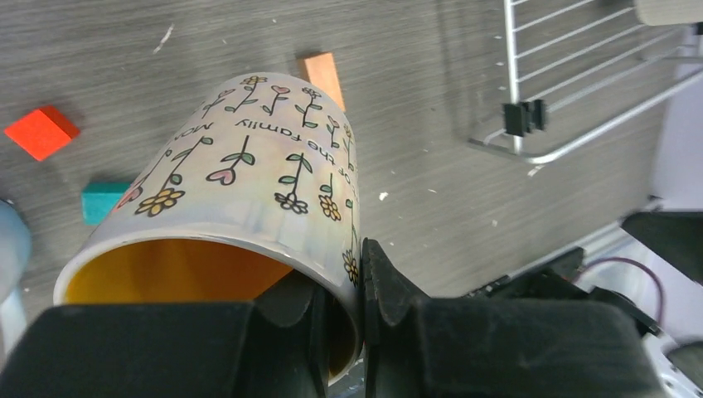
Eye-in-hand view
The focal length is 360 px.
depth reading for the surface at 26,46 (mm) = 229
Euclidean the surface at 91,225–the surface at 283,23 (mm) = 220
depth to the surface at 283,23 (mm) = 287
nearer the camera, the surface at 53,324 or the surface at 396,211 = surface at 53,324
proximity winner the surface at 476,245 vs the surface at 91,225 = surface at 91,225
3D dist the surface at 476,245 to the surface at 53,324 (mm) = 488
